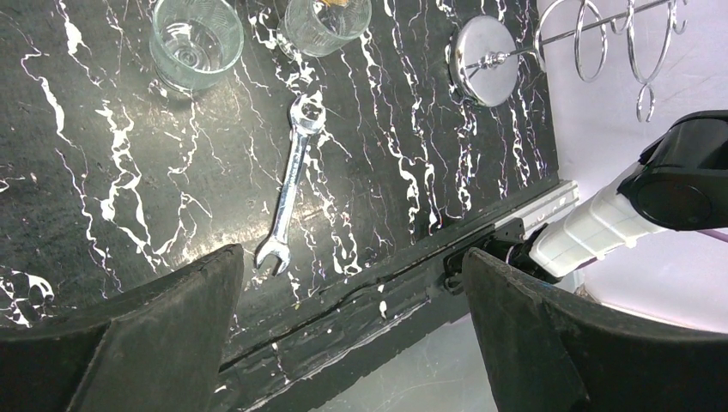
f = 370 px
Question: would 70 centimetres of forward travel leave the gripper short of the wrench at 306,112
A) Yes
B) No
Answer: B

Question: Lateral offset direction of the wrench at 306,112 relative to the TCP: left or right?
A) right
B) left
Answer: B

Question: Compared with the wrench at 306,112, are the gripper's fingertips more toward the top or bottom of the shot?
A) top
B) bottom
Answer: B

